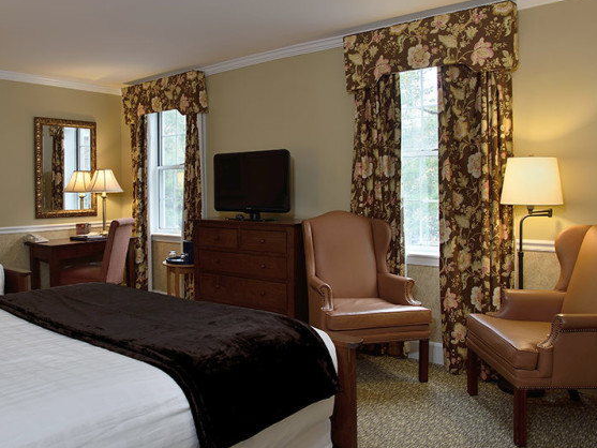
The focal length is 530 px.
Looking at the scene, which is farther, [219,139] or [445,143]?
[219,139]

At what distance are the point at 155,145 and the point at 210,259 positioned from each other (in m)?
1.96

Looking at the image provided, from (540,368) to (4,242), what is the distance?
16.0ft

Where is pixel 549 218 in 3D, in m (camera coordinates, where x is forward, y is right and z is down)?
(3.56, 1.61, -0.04)

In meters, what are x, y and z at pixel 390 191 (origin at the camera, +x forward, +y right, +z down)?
(4.05, 0.69, -0.25)

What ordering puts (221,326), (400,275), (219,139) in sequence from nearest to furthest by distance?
(221,326) → (400,275) → (219,139)

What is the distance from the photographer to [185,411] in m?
1.49

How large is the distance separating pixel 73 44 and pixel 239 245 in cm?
219

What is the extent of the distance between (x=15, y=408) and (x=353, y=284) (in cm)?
291

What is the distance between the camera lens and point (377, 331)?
3.43 m

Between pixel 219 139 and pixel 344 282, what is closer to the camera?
pixel 344 282

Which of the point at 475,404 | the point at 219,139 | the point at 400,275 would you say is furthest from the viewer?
the point at 219,139

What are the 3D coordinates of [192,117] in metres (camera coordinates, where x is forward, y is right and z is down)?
(5.33, -1.09, -1.09)

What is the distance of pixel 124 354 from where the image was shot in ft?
5.64

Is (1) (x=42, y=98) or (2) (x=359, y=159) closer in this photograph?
(2) (x=359, y=159)

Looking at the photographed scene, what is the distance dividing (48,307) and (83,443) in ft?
4.23

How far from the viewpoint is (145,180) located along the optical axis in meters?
5.81

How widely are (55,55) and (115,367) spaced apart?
392 cm

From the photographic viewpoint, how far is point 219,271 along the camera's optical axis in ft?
15.1

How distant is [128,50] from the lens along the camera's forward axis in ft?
14.9

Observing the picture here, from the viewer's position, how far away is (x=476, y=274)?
12.2 ft

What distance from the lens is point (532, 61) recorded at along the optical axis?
3588 millimetres

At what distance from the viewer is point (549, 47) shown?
353 cm
